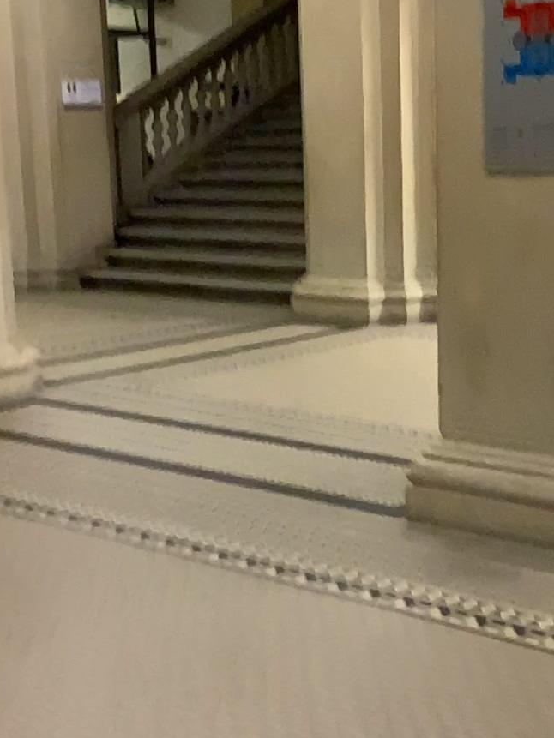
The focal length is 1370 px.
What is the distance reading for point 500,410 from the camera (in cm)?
438

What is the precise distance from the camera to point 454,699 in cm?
319

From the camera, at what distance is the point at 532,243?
13.8 feet

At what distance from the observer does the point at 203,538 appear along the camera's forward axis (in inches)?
180

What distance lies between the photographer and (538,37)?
4085 millimetres

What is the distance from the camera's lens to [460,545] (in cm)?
433
